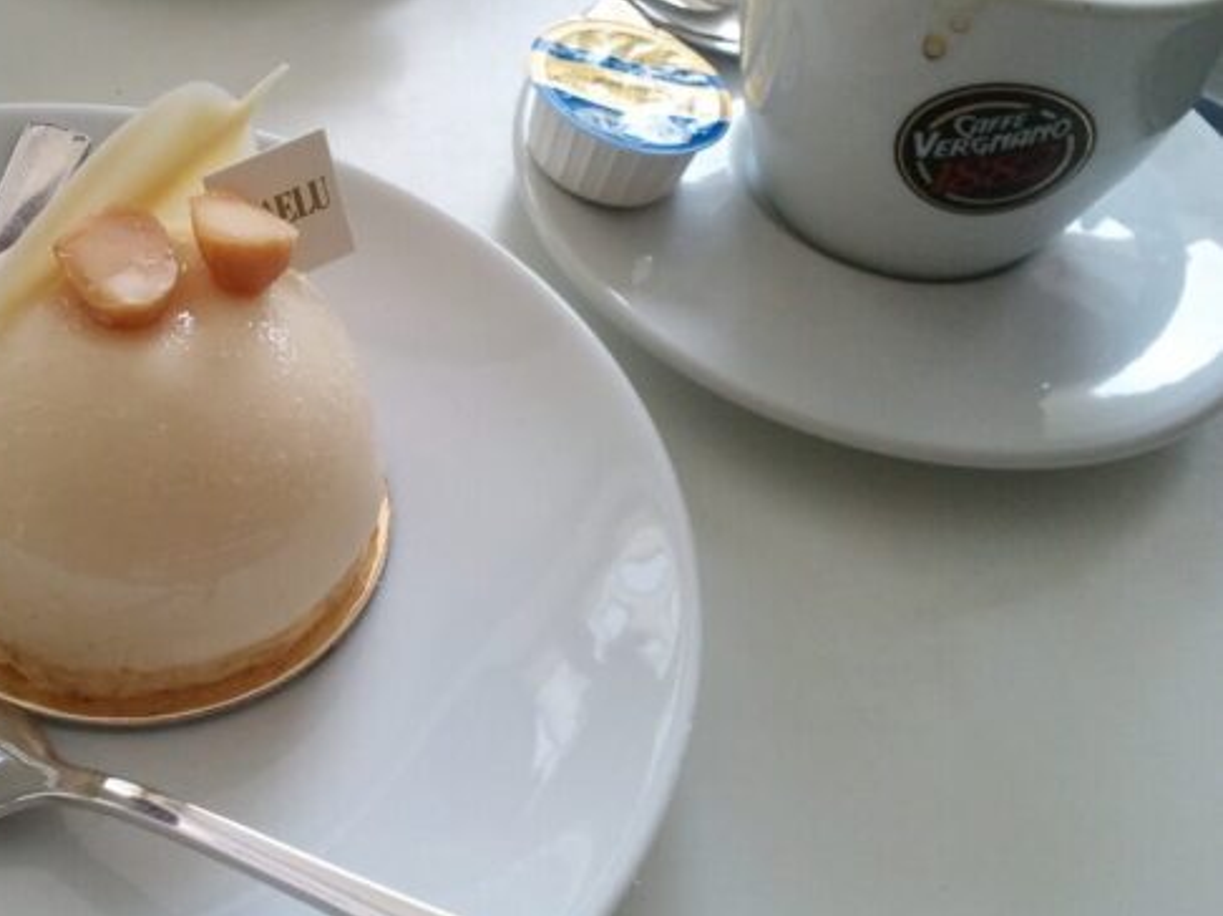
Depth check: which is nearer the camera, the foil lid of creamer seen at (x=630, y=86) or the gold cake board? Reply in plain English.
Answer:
The gold cake board is closest.
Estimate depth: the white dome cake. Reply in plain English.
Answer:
Depth: 12.4 in.
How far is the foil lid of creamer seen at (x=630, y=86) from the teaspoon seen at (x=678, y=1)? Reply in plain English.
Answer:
approx 1.8 in
